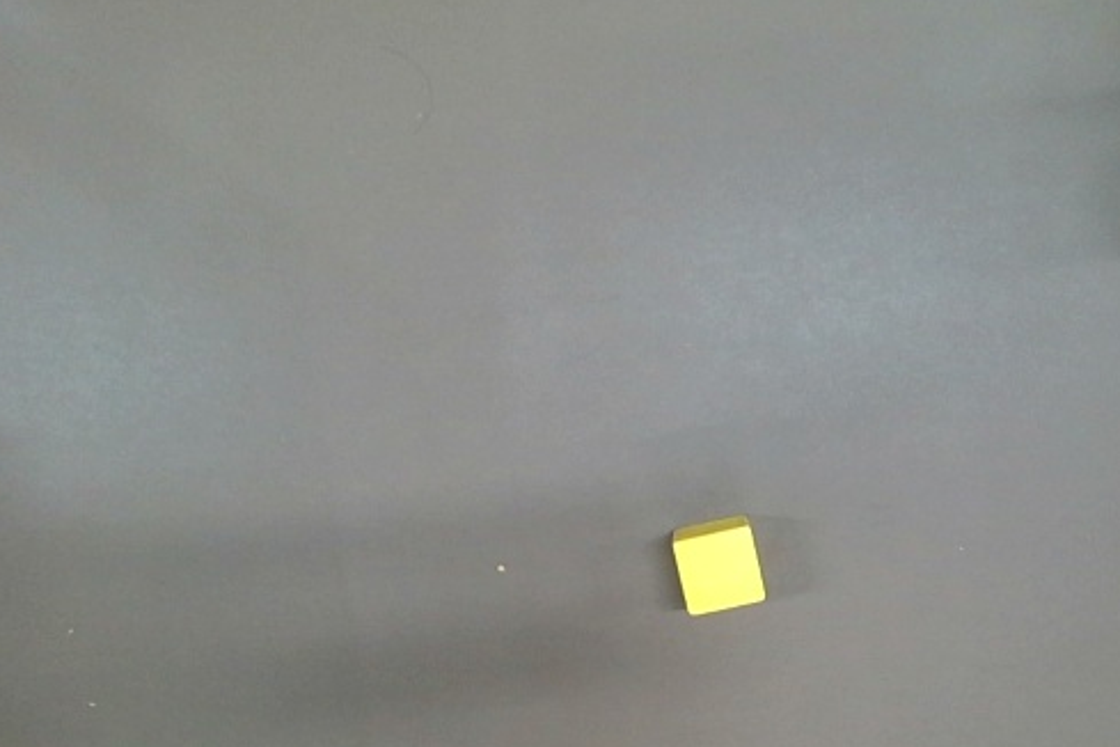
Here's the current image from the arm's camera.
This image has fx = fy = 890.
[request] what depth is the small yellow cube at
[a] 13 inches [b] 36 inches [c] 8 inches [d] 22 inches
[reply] [d]
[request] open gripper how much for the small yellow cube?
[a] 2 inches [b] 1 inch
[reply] [a]
